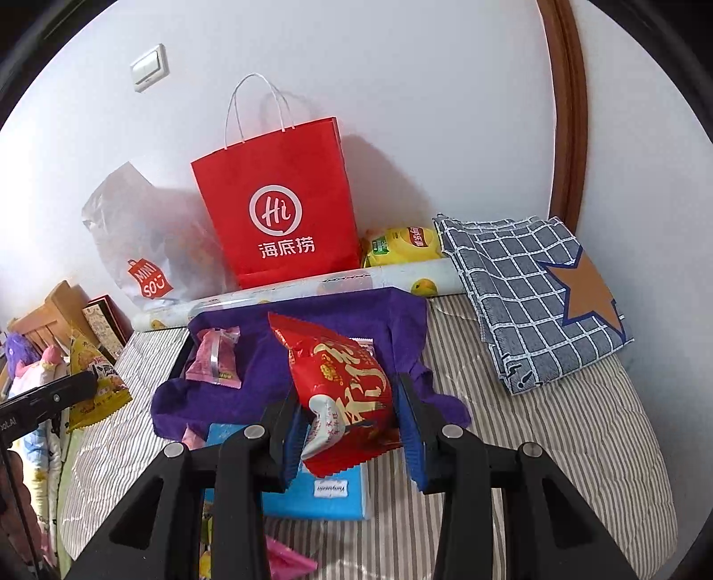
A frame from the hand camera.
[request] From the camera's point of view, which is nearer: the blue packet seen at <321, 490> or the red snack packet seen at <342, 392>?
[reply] The red snack packet.
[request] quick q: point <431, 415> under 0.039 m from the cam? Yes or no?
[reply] No.
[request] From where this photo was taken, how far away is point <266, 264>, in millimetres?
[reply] 447 mm.
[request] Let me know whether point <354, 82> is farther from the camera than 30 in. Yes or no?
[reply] No.
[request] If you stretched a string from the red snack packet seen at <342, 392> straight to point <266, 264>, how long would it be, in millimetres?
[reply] 399 mm.
